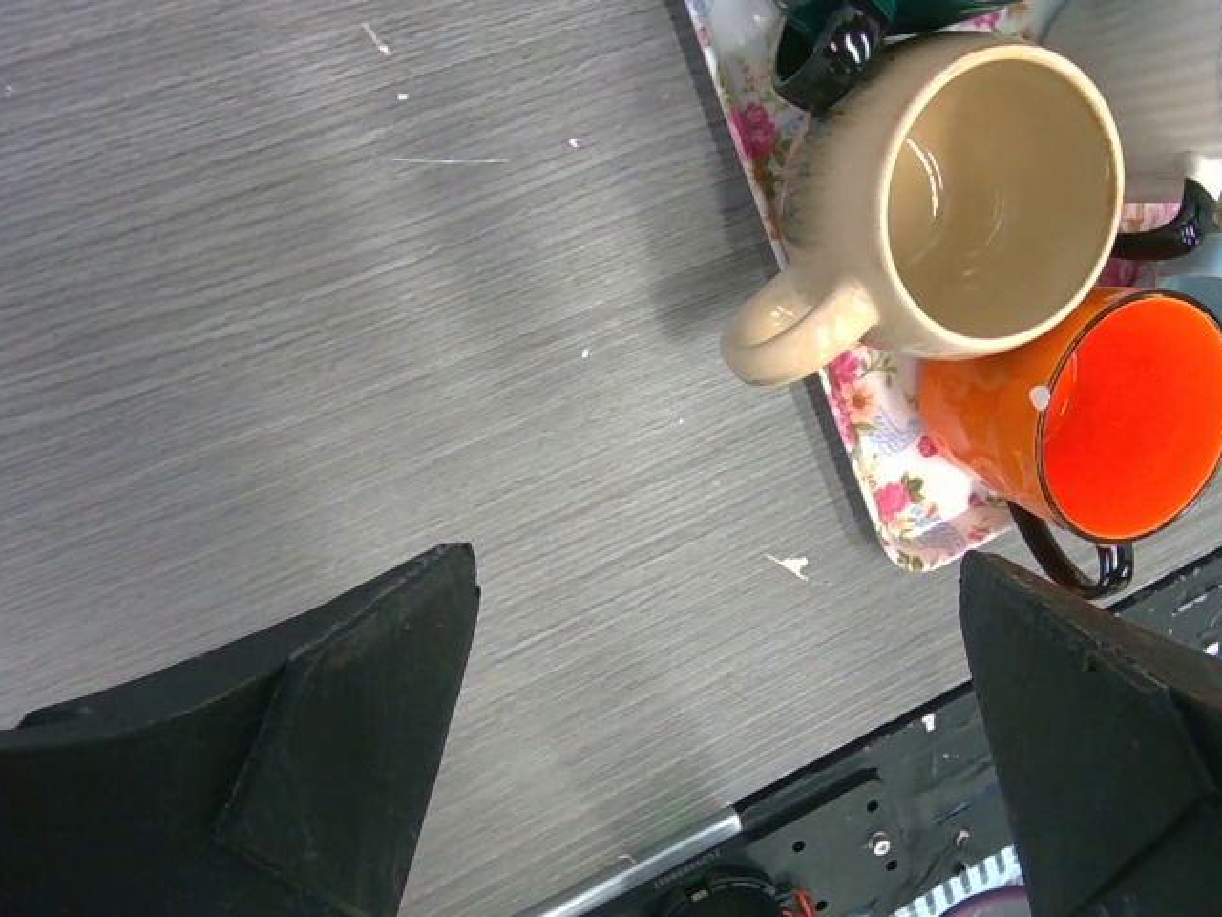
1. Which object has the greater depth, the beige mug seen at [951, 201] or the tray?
the tray
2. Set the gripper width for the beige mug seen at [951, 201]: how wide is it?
10.5 cm
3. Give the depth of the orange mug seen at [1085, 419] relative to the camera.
34.0 cm
